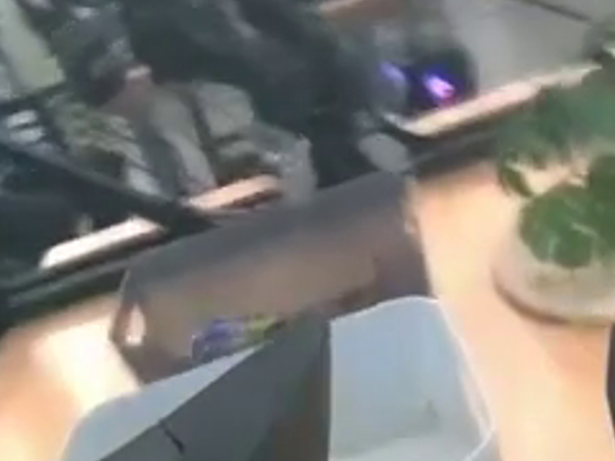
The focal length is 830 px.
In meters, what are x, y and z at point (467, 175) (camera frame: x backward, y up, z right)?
(-0.760, 0.051, 0.150)

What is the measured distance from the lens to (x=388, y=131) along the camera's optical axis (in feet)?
2.65

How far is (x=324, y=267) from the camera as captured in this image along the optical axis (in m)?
0.62

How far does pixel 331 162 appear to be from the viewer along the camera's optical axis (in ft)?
2.54

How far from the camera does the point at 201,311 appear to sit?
0.62m

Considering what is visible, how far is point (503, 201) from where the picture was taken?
68.4 centimetres

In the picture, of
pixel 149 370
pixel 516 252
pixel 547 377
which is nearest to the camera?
pixel 547 377

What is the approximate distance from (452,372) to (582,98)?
0.21m

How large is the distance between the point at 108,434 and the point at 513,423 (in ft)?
0.69

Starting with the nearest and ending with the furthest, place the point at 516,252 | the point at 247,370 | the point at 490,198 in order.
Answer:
the point at 247,370 → the point at 516,252 → the point at 490,198

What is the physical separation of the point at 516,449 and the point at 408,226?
209 mm

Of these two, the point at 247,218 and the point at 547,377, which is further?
the point at 247,218

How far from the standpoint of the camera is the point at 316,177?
78.4 centimetres

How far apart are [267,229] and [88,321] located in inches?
9.18

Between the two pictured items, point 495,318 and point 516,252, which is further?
point 516,252

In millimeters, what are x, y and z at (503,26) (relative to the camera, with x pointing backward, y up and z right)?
(-3663, 921, 891)

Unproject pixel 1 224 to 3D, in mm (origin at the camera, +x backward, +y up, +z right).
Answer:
(-784, 6, -275)

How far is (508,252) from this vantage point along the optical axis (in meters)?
0.58

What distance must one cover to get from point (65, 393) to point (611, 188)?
0.42 meters

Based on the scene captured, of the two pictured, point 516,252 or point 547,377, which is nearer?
point 547,377

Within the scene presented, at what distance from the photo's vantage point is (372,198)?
60.9cm

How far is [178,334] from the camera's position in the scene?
609 mm

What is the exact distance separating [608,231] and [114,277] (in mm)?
477
